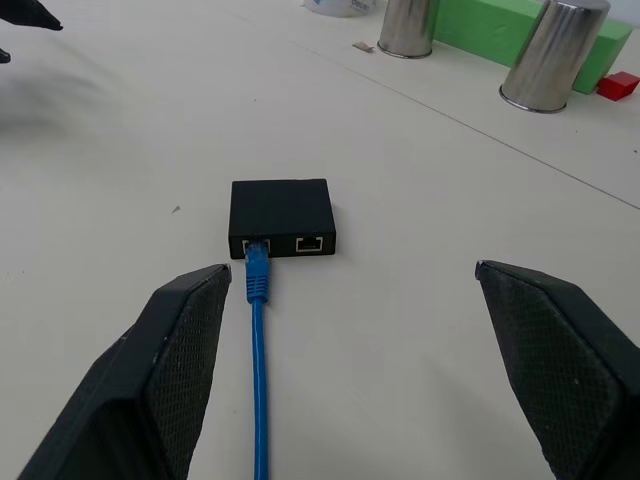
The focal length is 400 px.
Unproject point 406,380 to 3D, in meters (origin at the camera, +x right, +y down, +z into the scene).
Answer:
(0.037, 0.057, 0.159)

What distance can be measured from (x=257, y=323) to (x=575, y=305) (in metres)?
0.13

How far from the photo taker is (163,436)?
62mm

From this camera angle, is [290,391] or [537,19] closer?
[290,391]

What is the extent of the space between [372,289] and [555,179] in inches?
7.16

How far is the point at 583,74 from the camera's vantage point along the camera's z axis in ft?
1.23

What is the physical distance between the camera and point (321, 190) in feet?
0.73

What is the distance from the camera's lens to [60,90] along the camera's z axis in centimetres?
31.5

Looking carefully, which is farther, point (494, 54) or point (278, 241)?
point (494, 54)

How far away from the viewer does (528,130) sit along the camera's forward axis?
33.1cm

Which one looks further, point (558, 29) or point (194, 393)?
point (558, 29)

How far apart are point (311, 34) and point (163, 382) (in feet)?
1.53

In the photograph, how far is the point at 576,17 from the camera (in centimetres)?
30.7

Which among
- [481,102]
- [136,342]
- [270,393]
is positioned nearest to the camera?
[136,342]

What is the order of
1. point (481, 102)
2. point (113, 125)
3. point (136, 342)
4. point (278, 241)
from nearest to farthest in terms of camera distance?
point (136, 342), point (278, 241), point (113, 125), point (481, 102)

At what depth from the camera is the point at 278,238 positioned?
19.9cm

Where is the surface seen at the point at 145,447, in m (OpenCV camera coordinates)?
(-0.026, 0.033, 0.061)

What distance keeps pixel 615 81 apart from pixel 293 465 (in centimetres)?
44.5

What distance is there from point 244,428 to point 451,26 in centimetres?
46.2

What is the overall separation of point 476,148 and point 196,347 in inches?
11.37

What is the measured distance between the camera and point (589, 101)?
0.38 m

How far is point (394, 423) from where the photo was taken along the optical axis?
14.7cm

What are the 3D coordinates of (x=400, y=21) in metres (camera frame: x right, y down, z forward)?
(0.088, -0.224, 0.401)
